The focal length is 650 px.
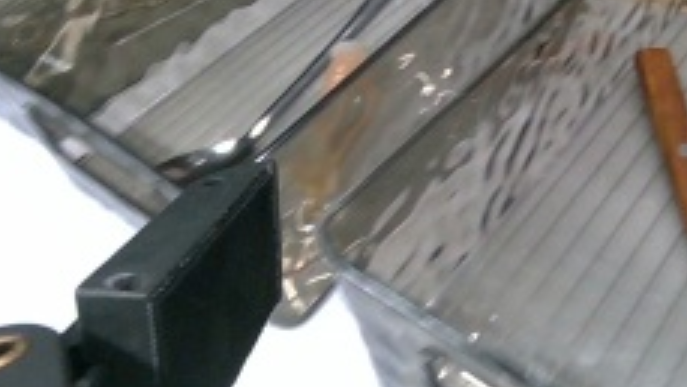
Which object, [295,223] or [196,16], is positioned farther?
[196,16]

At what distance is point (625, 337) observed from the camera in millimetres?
201

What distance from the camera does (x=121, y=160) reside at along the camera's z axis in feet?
0.680

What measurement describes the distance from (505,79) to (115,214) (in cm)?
17.9

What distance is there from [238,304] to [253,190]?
0.015 meters

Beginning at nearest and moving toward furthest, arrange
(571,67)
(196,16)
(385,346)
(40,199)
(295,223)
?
(385,346) < (295,223) < (571,67) < (40,199) < (196,16)

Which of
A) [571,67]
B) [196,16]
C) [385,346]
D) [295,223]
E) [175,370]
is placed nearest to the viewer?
[175,370]

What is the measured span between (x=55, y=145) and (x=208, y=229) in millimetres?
219

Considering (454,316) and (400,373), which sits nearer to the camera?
(400,373)

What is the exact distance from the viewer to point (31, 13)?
0.302 metres

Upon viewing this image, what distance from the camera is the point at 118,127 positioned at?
1.098 ft

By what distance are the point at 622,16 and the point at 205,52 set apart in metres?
0.213

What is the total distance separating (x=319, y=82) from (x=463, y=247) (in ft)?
0.426

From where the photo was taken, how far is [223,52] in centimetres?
35.9

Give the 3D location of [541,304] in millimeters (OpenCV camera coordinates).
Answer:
(67, 38, 217)

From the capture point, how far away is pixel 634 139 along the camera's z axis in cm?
25.1

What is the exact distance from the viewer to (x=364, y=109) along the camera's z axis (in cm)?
21.1

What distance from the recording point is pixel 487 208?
23.3cm

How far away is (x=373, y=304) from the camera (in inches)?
6.00

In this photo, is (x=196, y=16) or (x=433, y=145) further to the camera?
(x=196, y=16)

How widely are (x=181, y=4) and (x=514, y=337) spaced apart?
0.238 meters

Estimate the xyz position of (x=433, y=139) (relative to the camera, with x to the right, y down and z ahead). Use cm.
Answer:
(2.6, -1.5, 18.4)

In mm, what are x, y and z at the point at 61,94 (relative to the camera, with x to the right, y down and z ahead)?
(-130, -47, 328)
